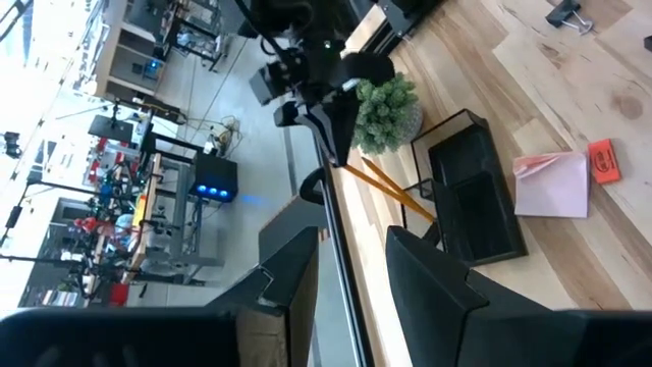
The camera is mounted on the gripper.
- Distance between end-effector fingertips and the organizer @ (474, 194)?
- The gap is 41.1 cm.
